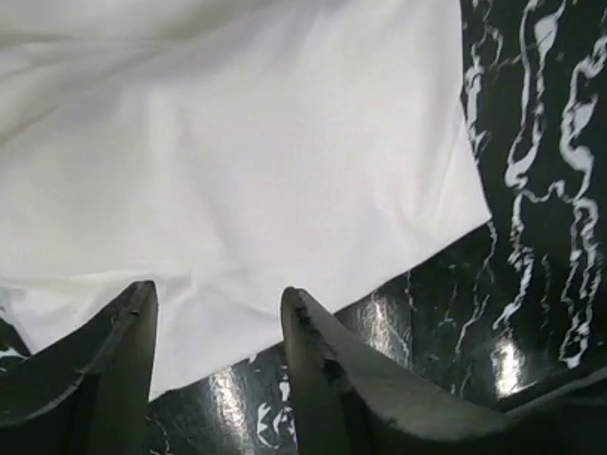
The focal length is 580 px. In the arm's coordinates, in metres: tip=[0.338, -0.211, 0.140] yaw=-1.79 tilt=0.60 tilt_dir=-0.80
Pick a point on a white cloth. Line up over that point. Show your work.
White cloth: at (183, 82)
Spot straight below the gripper: (142, 192)
Offset right in the picture ≈ 0.015 m
Offset up in the picture ≈ 0.042 m
Picture right, in the arm's axes = (cos(yaw), sin(yaw)) = (cos(-1.79), sin(-1.79)) = (-0.217, -0.976)
Picture up, in the arm's axes = (-sin(yaw), cos(yaw)) = (0.976, -0.217)
Move = offset right × picture right + offset up × picture up = 0.015 × (-0.217, -0.976) + 0.042 × (0.976, -0.217) = (0.038, -0.024) m
Target = tip + move = (0.338, -0.211) + (0.038, -0.024) = (0.376, -0.235) m
Distance to move = √(0.038² + (-0.024)²) = 0.045 m
Already lined up (within 0.02 m)? 0.045 ≥ 0.02, so no
